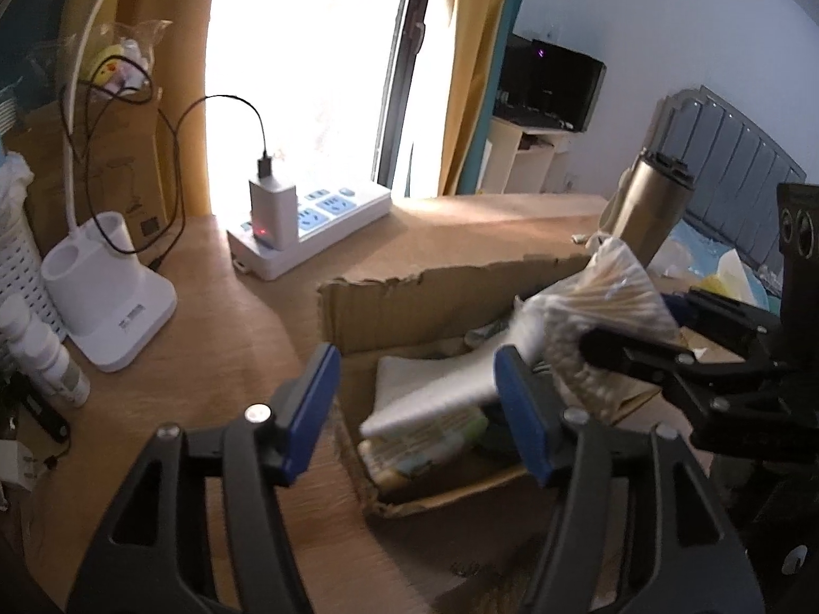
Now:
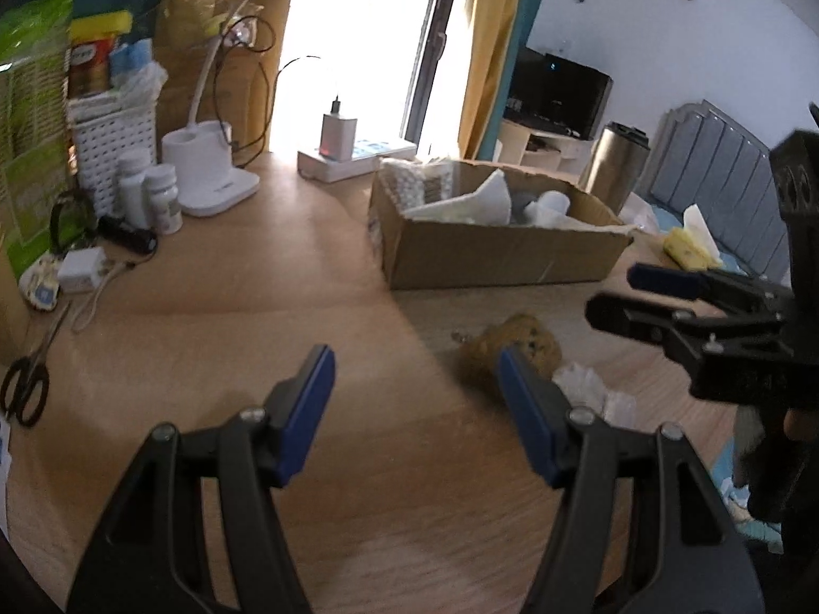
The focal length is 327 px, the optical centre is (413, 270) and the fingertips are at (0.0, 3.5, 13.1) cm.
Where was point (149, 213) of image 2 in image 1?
[50, 386]
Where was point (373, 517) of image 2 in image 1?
out of view
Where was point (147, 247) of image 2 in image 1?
[60, 434]
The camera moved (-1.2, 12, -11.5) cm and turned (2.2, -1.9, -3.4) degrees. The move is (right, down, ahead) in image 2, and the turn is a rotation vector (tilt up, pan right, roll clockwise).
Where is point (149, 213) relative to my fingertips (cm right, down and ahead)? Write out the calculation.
Match in image 1: (50, 386)
Lens distortion: too large to triangulate
Estimated depth ≈ 22.1 cm
Right of the camera ≈ -24.0 cm
Down from the camera ≈ -5.2 cm
Offset = (right, down, depth) - fingertips = (-24.0, -5.2, 22.1) - (0.0, 3.5, 13.1) = (-24.0, -8.7, 9.0) cm
Between the fingers? no
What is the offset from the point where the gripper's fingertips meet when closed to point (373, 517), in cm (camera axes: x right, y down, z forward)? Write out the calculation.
Match in image 1: out of view, so can't triangulate
Estimated depth ≈ 11.9 cm
Right of the camera ≈ -1.8 cm
Down from the camera ≈ 11.5 cm
Offset = (right, down, depth) - fingertips = (-1.8, 11.5, 11.9) - (0.0, 3.5, 13.1) = (-1.8, 8.0, -1.2) cm
Between the fingers? no
